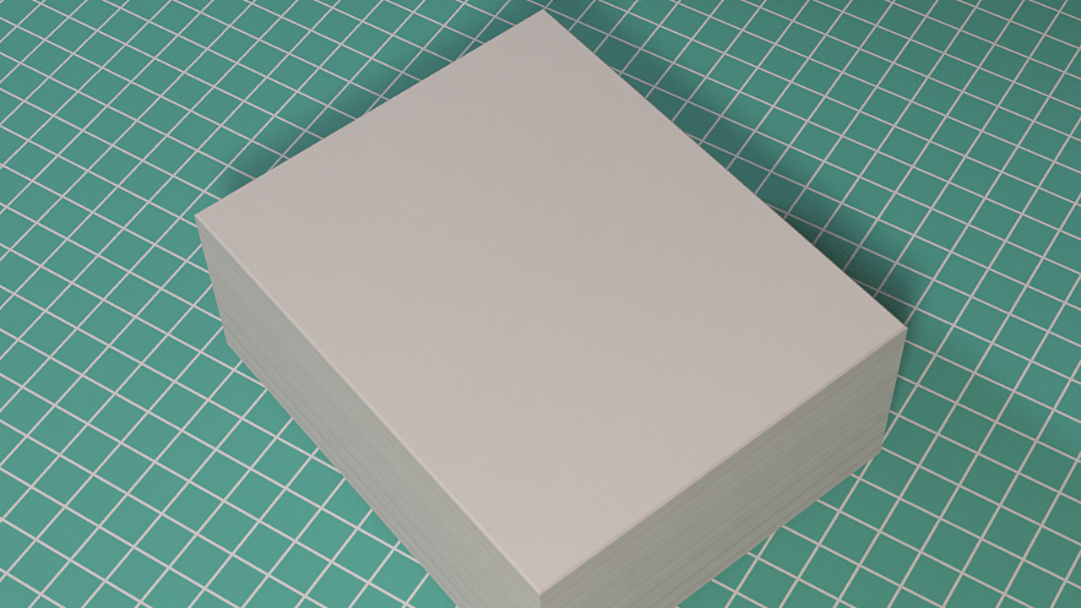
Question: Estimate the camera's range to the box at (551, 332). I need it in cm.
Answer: around 55.3 centimeters

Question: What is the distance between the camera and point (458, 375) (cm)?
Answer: around 54.5 centimeters

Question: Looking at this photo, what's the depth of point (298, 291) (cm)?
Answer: around 56.3 centimeters

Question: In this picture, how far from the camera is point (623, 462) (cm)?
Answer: around 52.7 centimeters

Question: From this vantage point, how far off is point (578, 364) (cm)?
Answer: around 54.6 centimeters

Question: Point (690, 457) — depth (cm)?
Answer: around 52.7 centimeters

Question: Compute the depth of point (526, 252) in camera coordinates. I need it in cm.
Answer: around 57.0 centimeters

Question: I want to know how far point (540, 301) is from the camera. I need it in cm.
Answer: around 55.9 centimeters

